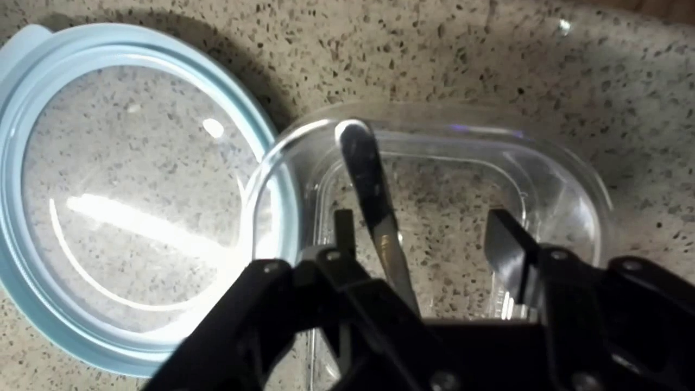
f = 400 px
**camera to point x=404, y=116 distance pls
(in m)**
0.19 m

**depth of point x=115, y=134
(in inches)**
9 in

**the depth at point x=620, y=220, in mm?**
182 mm

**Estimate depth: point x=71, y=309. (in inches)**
9 in

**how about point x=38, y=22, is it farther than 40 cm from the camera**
no

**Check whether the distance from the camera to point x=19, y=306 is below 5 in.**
no

